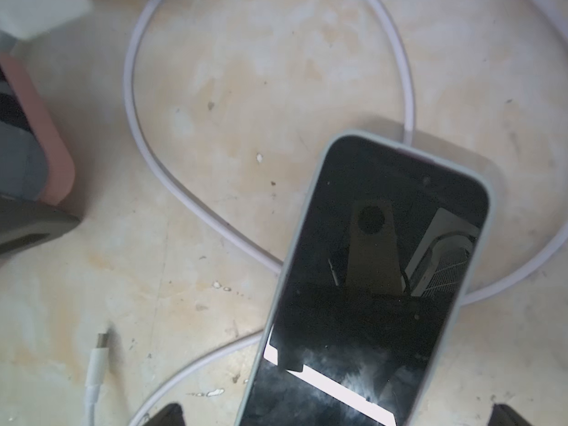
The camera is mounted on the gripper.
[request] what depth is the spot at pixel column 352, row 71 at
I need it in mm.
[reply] Around 145 mm.
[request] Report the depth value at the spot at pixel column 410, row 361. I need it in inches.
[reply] Roughly 4.7 in.
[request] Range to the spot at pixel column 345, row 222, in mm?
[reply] Somewhere near 131 mm.
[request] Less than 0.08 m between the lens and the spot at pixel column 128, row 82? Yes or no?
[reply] no
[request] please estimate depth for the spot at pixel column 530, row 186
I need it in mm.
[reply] The camera is 116 mm from the spot at pixel column 530, row 186.
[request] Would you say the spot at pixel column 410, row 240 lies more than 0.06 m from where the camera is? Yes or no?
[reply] yes
